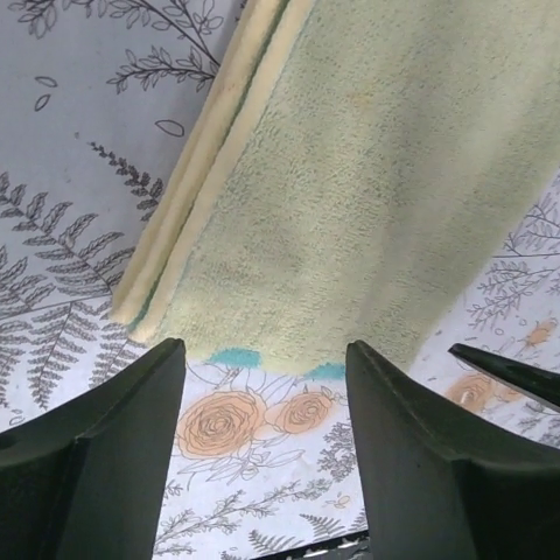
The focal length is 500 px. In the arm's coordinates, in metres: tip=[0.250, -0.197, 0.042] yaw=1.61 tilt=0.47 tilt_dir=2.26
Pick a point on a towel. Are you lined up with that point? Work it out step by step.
Towel: pixel (385, 145)
Going straight down, the gripper lands at: (238, 307)
Error right in the image ≈ 0.054 m
Error up in the image ≈ 0.046 m
Image right, in the arm's axes = (cos(yaw), sin(yaw)) = (cos(1.61), sin(1.61)) = (-0.039, 0.999)
Image up, in the arm's axes = (-sin(yaw), cos(yaw)) = (-0.999, -0.039)
Move = error right * image right + error up * image up = 0.054 * (-0.039, 0.999) + 0.046 * (-0.999, -0.039) = (-0.048, 0.052) m
Target = tip + move = (0.250, -0.197) + (-0.048, 0.052) = (0.202, -0.145) m
Distance to move = sqrt((-0.048)^2 + 0.052^2) = 0.071 m
Lined up (within 0.02 m)? 0.071 >= 0.02, so no
